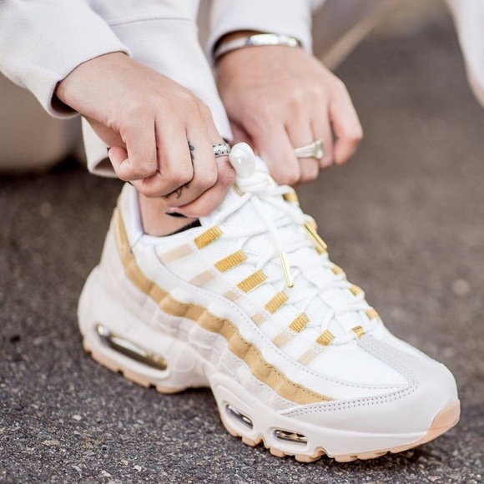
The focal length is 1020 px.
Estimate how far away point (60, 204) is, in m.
0.933
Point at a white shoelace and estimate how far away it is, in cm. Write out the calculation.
Location: (292, 252)
Edge pixels: (230, 155), (354, 337)
Span in pixels = sqrt((354 - 230)^2 + (337 - 155)^2) = 220 px
Real span ≈ 14.0 cm
Depth = focal length * real span / span in pixels = 1020 * 14.0 / 220 = 64.9 cm
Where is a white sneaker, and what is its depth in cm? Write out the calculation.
Location: (262, 327)
Edge pixels: (105, 244), (446, 431)
Span in pixels = sqrt((446 - 105)^2 + (431 - 244)^2) = 389 px
Real span ≈ 24.4 cm
Depth = focal length * real span / span in pixels = 1020 * 24.4 / 389 = 64.0 cm
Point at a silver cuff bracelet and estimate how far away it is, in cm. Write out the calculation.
Location: (255, 42)
Edge pixels: (215, 48), (299, 40)
Span in pixels = sqrt((299 - 215)^2 + (48 - 40)^2) = 84 px
Real span ≈ 6.1 cm
Depth = focal length * real span / span in pixels = 1020 * 6.1 / 84 = 74.1 cm
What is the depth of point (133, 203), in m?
0.678
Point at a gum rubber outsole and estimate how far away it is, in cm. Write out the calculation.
Location: (430, 435)
Edge pixels: (93, 358), (450, 428)
Span in pixels = sqrt((450 - 93)^2 + (428 - 358)^2) = 364 px
Real span ≈ 21.9 cm
Depth = focal length * real span / span in pixels = 1020 * 21.9 / 364 = 61.4 cm
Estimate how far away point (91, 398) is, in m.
0.672
